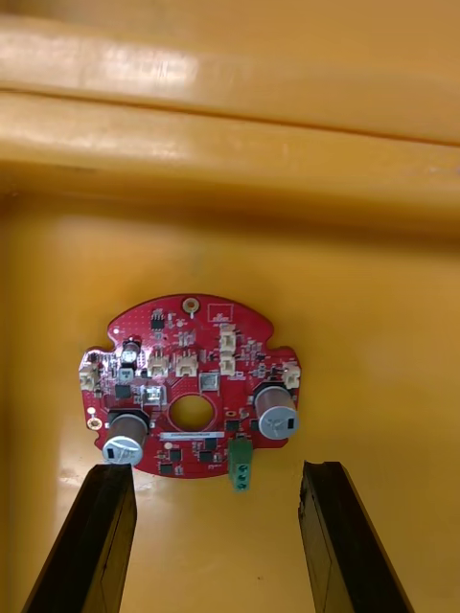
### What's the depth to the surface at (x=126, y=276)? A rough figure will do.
6 in

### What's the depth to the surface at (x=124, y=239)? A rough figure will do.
6 in

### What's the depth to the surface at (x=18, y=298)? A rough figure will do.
6 in

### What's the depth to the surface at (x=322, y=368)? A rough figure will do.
7 in

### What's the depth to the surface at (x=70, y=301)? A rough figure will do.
6 in

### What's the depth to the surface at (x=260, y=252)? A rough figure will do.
6 in

